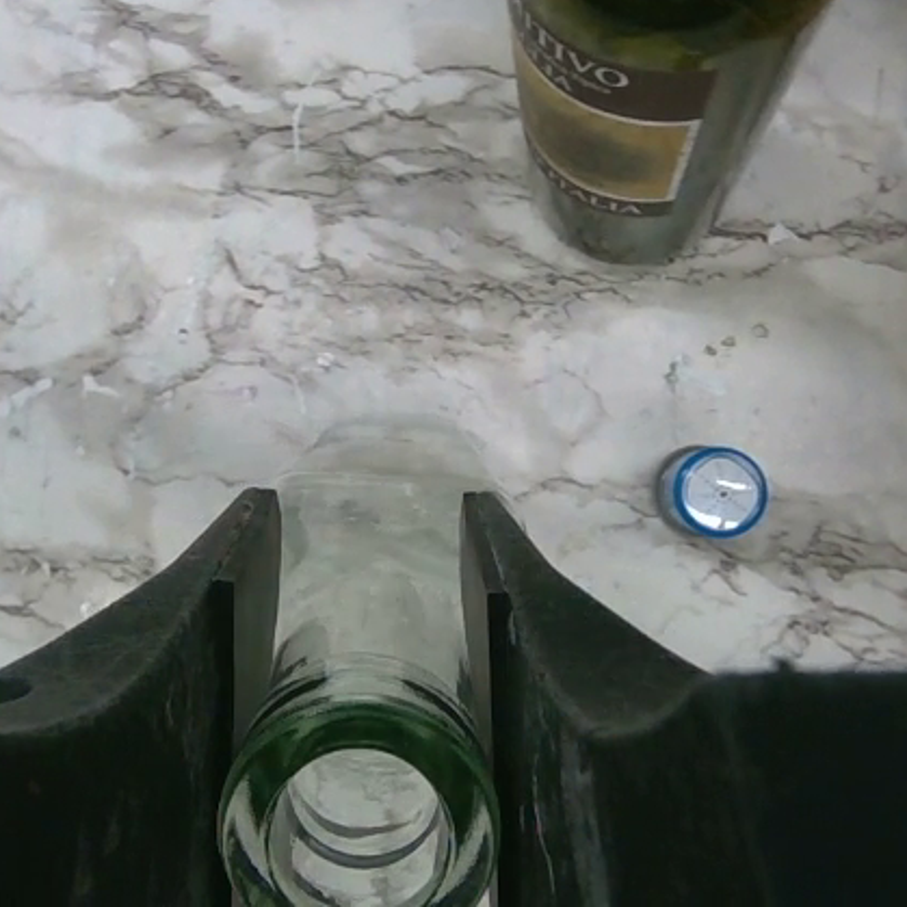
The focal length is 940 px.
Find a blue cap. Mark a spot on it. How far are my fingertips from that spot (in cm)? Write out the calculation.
Where the fingertips would meet: at (376, 512), depth ~ 14.9 cm
Blue cap: at (713, 492), depth ~ 28.3 cm
Ahead = object depth - fingertip depth = 28.3 - 14.9 = 13.4 cm
Right of the fingertips ~ 9.7 cm
Down from the fingertips ~ 1.1 cm
Total distance = sqrt(ahead**2 + right**2 + down**2) = sqrt(13.4**2 + 9.7**2 + 1.1**2) = 16.6 cm
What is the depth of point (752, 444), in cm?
34.3
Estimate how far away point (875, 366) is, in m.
0.34
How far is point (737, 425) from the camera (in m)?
0.34
